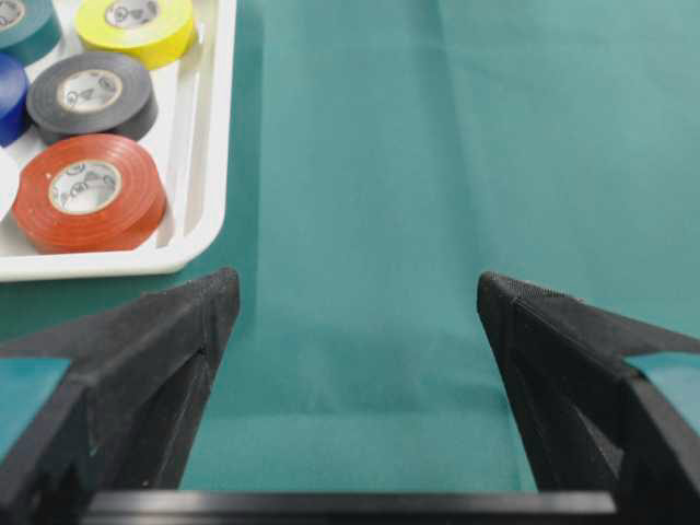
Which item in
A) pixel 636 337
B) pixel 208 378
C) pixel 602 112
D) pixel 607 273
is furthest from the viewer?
pixel 602 112

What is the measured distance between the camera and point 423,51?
0.449 meters

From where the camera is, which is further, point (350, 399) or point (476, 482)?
point (350, 399)

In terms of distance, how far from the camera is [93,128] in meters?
0.380

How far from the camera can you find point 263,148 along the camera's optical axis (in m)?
0.398

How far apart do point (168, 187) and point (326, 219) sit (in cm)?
9.0

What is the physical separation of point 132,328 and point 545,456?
0.076 metres

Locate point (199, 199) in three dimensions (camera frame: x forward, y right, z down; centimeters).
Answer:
(34.0, -6.8, -2.8)

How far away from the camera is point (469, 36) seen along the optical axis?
45.9cm

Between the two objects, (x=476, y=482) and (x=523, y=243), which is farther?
(x=523, y=243)

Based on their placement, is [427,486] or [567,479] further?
[427,486]

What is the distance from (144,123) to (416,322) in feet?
0.642

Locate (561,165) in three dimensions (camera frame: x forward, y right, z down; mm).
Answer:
(391, 125, -52)

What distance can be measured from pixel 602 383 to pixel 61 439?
0.242 feet

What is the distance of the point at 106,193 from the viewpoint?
378 mm

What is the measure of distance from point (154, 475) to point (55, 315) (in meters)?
0.234

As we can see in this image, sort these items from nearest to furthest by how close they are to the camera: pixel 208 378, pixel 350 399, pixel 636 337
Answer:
pixel 636 337, pixel 208 378, pixel 350 399

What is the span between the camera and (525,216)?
369 millimetres

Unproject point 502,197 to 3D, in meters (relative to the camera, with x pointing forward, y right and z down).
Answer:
(0.376, 0.089, -0.033)

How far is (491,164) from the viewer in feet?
1.281

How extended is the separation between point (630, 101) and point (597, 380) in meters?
0.371

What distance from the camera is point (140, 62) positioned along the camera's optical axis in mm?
413

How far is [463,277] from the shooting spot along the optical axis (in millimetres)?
346
